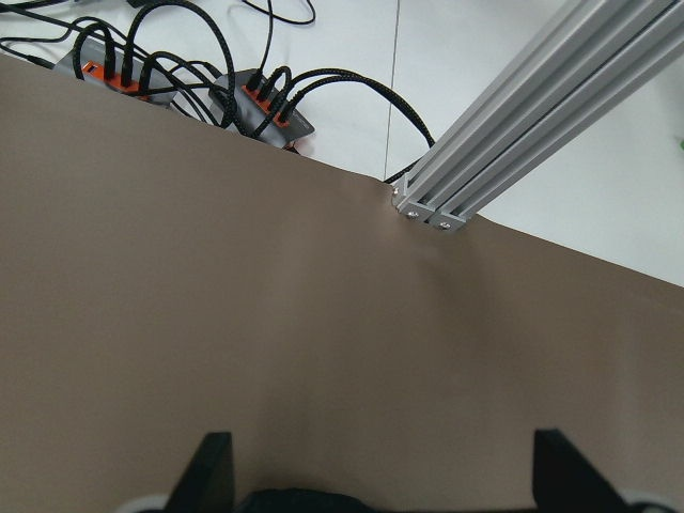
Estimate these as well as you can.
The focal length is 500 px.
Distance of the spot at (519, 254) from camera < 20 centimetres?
nope
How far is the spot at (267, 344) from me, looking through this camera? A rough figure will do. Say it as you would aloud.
thirty-five centimetres
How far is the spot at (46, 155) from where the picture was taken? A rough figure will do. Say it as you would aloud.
thirty-four centimetres
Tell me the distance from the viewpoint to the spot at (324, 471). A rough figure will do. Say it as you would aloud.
thirty-three centimetres
